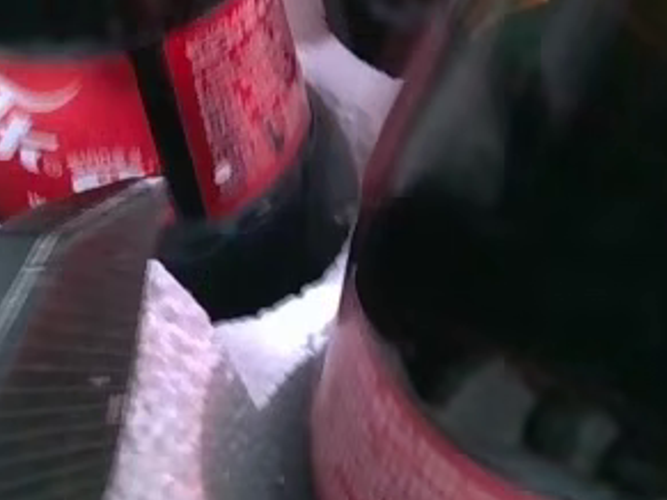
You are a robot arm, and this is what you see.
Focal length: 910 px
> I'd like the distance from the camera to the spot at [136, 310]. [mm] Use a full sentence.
From the viewpoint of this photo, the spot at [136, 310] is 91 mm away.
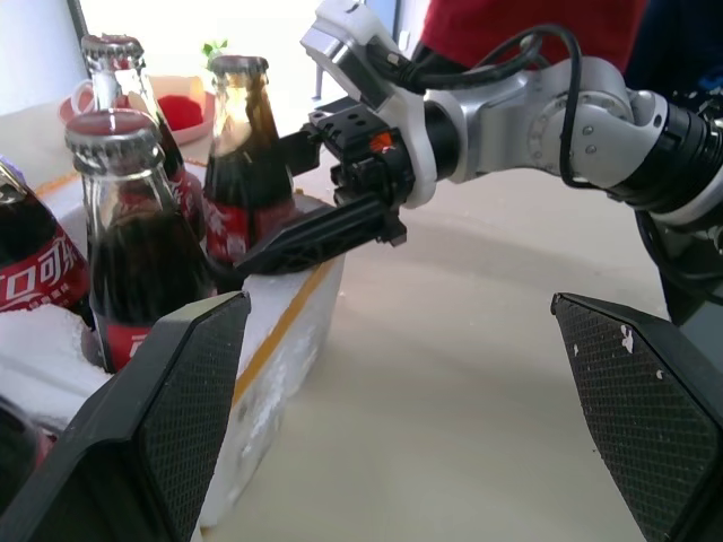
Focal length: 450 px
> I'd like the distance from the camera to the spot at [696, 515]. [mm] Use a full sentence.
From the viewpoint of this photo, the spot at [696, 515] is 61 mm away.
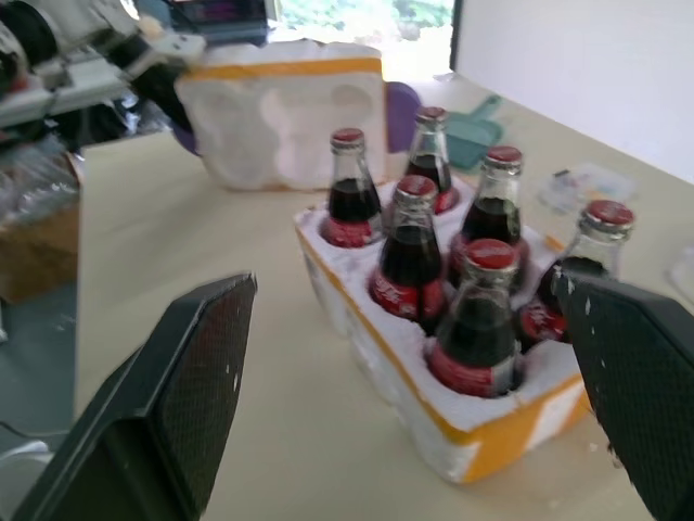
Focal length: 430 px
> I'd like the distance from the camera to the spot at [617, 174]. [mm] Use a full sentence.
From the viewpoint of this photo, the spot at [617, 174] is 611 mm away.
